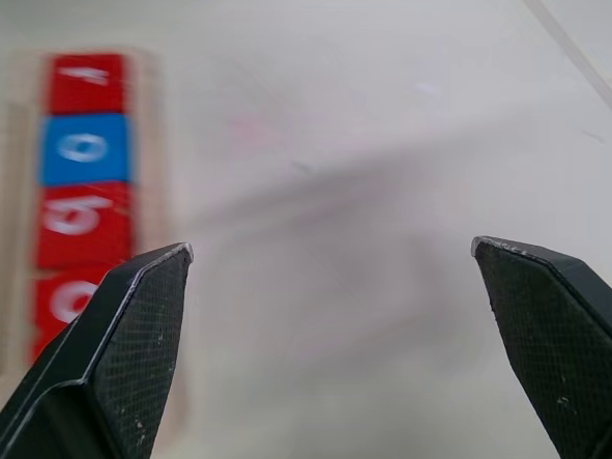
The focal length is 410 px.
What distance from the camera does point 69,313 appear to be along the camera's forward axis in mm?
127

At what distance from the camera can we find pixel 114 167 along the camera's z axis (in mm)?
153

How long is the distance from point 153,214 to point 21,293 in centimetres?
4.9

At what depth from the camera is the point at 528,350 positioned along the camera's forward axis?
8.1 cm

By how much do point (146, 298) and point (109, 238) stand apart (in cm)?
7.9

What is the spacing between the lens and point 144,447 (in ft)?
0.23

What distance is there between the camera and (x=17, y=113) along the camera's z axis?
0.15 metres

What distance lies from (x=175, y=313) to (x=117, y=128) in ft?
0.35

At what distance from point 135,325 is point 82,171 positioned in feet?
0.35

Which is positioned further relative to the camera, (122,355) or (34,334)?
(34,334)

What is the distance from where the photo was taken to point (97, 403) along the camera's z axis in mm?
57

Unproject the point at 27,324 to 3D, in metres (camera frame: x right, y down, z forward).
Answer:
(-0.088, 0.030, 0.125)

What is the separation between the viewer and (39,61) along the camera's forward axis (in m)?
0.17

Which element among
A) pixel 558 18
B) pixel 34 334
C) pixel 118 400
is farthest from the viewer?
pixel 558 18

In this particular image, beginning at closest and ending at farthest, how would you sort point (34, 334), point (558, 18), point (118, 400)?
point (118, 400) → point (34, 334) → point (558, 18)

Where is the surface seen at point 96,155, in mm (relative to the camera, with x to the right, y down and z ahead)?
(-80, -28, 154)

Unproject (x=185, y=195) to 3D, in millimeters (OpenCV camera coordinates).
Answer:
(-47, -13, 157)

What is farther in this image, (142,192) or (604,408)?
(142,192)

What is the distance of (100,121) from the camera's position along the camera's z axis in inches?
6.34

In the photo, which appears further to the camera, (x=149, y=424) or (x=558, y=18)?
(x=558, y=18)

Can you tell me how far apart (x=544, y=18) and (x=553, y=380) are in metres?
0.23

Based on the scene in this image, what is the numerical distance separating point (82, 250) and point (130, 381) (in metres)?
0.09

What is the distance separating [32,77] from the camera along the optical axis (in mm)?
163
